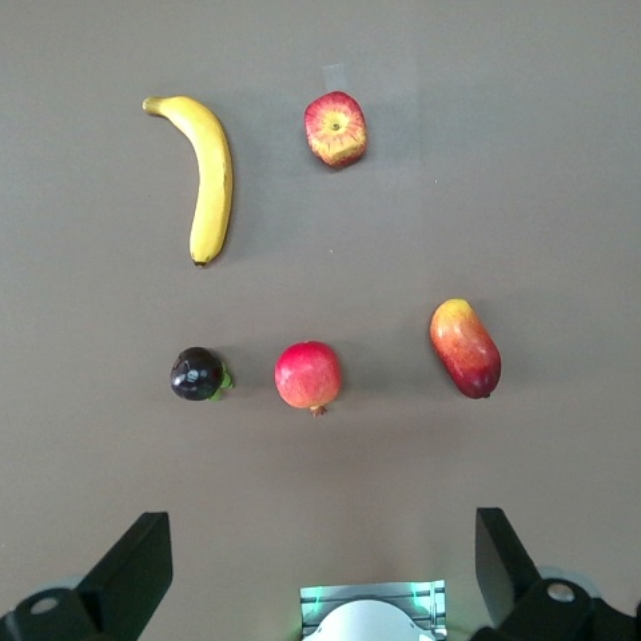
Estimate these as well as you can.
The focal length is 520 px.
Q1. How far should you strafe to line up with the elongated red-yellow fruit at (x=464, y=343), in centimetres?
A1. With respect to the gripper tips, the lateral displacement of the elongated red-yellow fruit at (x=464, y=343) is 12.9 cm right.

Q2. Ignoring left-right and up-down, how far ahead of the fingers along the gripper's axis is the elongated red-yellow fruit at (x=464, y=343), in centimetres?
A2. The along-axis distance from the fingertips to the elongated red-yellow fruit at (x=464, y=343) works out to 42.7 cm.

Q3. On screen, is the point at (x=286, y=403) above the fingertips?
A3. Yes.

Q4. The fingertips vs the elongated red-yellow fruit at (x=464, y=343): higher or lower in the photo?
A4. In the photo, the fingertips appear lower than the elongated red-yellow fruit at (x=464, y=343).

